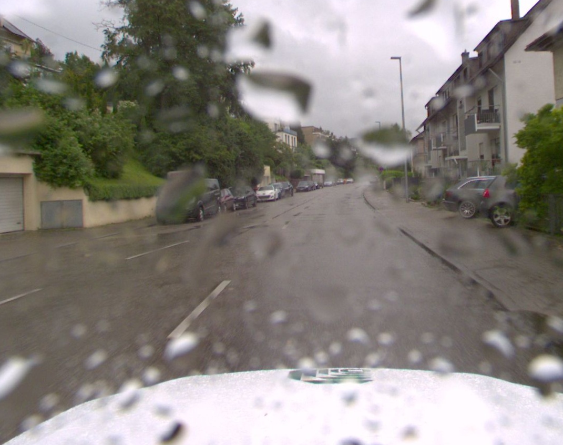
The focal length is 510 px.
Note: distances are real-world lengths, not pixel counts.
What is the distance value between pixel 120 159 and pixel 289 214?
358 inches

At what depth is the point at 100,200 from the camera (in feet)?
71.9

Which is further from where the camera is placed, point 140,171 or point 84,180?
point 140,171

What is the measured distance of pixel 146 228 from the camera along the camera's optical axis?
74.1 feet

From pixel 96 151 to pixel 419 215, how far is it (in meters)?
15.6

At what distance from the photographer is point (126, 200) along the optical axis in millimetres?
24480

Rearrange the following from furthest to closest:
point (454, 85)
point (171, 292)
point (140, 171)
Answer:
point (454, 85)
point (140, 171)
point (171, 292)

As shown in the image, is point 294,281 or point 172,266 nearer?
point 294,281

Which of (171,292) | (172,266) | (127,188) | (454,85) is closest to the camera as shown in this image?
(171,292)

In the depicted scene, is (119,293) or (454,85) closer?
(119,293)

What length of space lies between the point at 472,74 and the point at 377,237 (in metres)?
24.1

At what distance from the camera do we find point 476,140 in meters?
31.2

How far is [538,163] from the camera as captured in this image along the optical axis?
35.9 ft

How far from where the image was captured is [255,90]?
244 ft

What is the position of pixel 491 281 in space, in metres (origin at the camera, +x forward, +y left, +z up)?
(7.51, -3.17, -0.86)

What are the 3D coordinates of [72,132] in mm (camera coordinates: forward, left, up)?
(24261, 9619, 4163)

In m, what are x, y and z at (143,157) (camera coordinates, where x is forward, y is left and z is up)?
(36.40, 9.50, 4.58)

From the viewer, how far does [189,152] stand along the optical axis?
34.2 metres

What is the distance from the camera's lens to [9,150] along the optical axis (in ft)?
62.8

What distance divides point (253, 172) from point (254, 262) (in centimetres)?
4508

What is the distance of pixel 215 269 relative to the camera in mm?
9767

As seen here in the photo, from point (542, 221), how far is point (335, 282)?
18.6ft

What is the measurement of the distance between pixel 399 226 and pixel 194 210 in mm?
9578
